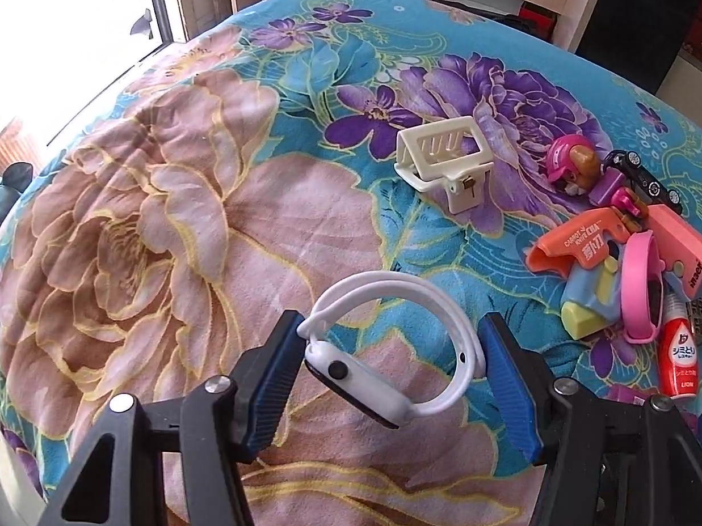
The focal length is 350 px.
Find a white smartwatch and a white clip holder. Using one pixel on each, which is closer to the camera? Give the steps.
White smartwatch: pixel (399, 353), depth ≈ 14.7 cm
White clip holder: pixel (442, 157), depth ≈ 19.1 cm
Depths: 14.7 < 19.1
Answer: white smartwatch
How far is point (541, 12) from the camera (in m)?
1.13
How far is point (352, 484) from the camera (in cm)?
11.3
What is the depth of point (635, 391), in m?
0.14
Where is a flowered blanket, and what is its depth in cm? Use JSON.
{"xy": [155, 194], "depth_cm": 17.1}
